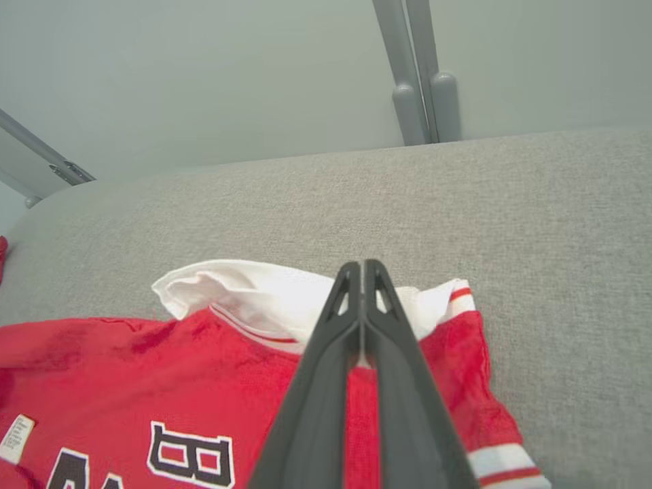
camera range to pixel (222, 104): 64.6 centimeters
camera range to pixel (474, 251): 20.2 centimeters
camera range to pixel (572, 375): 14.8 centimeters
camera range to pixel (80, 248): 38.5 centimeters
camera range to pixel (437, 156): 26.5 centimeters
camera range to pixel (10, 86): 73.3 centimeters
